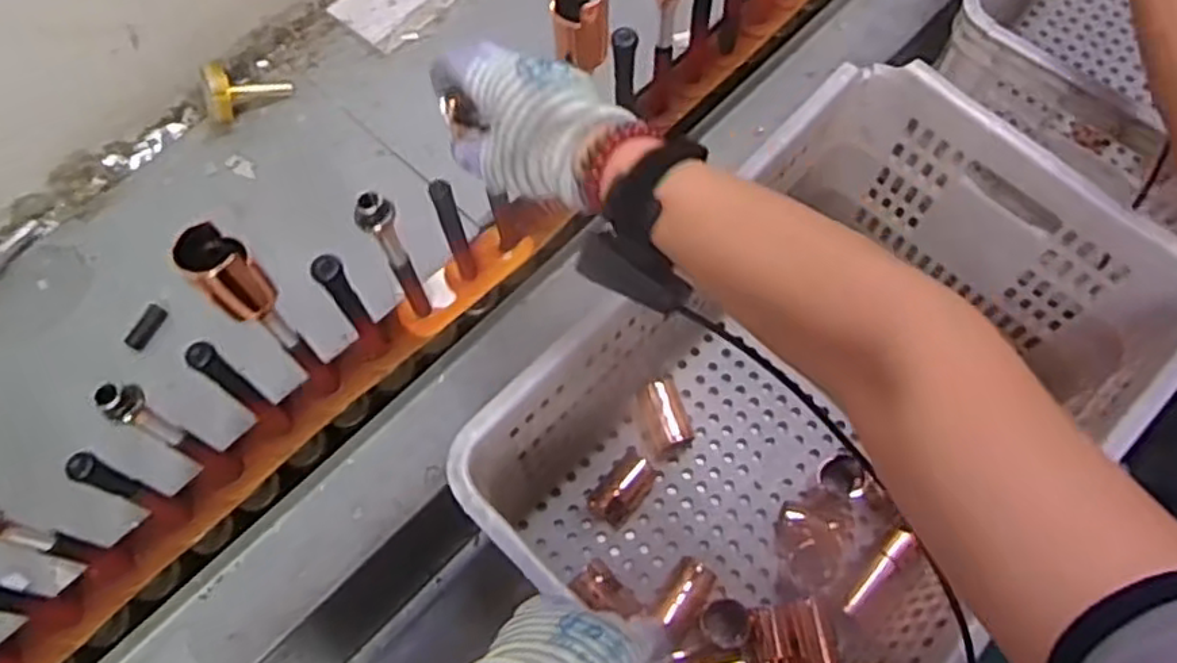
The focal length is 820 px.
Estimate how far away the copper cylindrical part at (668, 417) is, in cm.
88.0
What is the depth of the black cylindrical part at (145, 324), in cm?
77.7
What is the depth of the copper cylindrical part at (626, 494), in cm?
85.7
